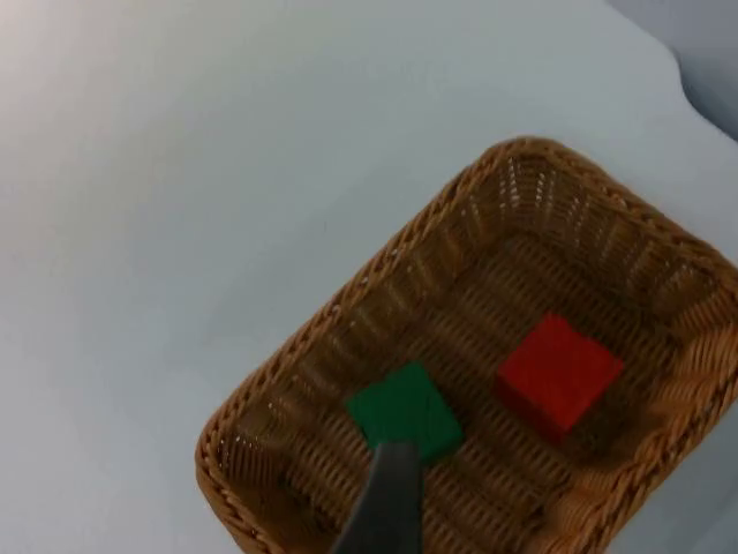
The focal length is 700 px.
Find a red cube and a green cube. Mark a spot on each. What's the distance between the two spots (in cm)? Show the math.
Red cube: pixel (557, 374), depth ≈ 38.1 cm
Green cube: pixel (404, 409), depth ≈ 38.5 cm
Gap across the image ≈ 8.5 cm
Depth gap = 38.5 - 38.1 = 0.4 cm
Straight-line distance = √(gap across the image² + depth gap²) = √(8.5² + 0.4²) = 8.5 cm
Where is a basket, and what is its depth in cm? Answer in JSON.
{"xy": [532, 236], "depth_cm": 46.5}
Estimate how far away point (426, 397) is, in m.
0.39
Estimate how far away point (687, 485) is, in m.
0.41
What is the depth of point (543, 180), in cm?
44.0
